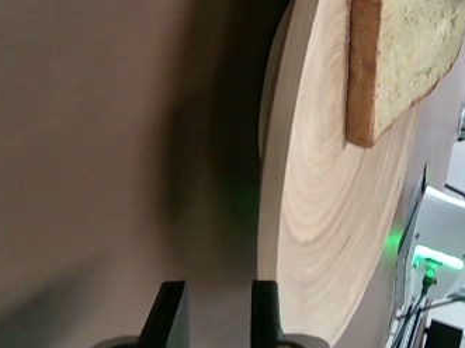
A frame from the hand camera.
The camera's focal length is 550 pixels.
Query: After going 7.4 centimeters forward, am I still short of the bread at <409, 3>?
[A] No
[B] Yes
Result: B
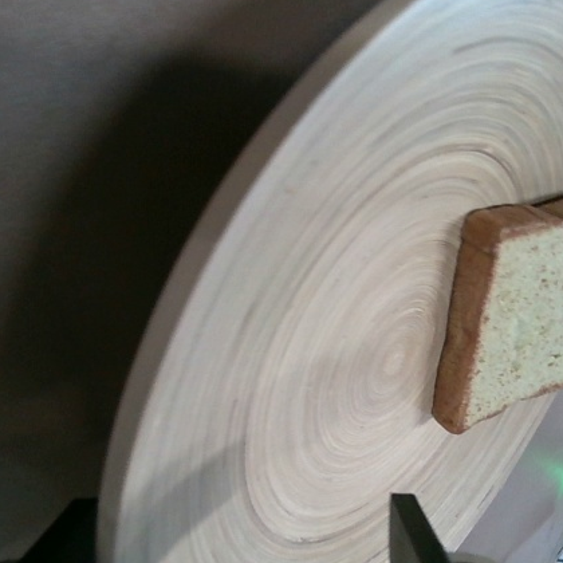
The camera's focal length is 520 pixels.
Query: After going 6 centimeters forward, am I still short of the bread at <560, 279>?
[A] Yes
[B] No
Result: A
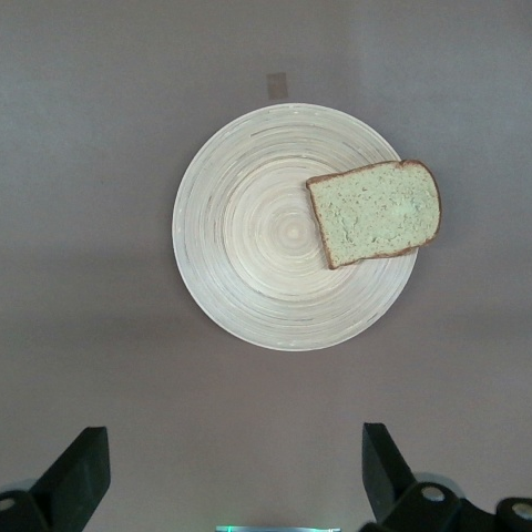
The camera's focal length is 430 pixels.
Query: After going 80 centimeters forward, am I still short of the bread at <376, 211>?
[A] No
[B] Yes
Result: A
